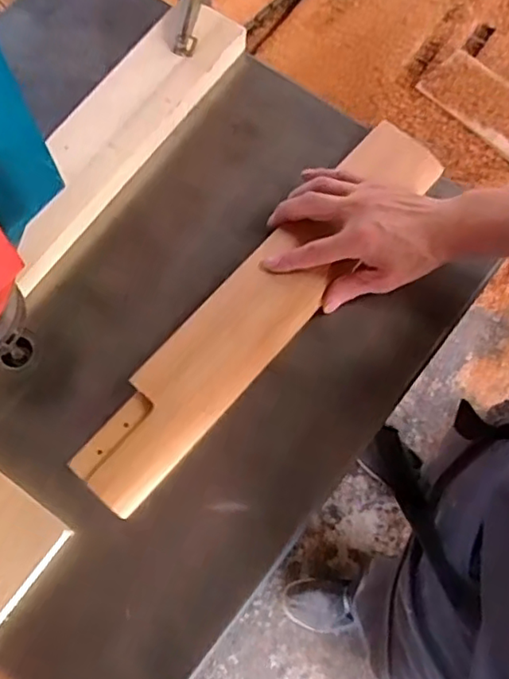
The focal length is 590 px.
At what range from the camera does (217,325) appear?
54.0 centimetres

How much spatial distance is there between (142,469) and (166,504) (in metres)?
0.04

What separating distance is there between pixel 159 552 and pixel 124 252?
28.4 cm

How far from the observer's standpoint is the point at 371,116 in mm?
1592

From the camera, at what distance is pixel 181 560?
1.602 ft

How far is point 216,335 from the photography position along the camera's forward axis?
1.765ft

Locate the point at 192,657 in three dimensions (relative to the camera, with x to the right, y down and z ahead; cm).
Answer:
(-5.1, 25.9, 46.8)

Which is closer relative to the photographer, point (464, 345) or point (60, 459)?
point (60, 459)

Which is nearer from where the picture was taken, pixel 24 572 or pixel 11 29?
pixel 24 572

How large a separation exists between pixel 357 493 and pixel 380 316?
3.044 feet

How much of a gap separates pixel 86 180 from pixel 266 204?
18.4cm

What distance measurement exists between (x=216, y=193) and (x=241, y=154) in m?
0.05

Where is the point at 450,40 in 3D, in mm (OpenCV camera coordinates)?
(525, -807, 1667)

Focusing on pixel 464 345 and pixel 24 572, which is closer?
pixel 24 572

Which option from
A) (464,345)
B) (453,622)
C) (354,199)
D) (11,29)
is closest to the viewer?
(453,622)

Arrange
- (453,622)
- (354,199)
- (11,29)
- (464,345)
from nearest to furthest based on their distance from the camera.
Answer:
1. (453,622)
2. (354,199)
3. (11,29)
4. (464,345)

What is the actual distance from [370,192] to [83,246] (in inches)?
10.88

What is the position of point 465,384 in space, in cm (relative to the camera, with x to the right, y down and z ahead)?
(52.1, 11.4, 150.7)

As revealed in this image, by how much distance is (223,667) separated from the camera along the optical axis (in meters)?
1.27

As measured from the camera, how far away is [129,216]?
57.5 centimetres

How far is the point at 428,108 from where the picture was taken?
1572 millimetres

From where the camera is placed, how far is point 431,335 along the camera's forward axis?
57.6 centimetres

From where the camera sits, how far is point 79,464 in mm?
493
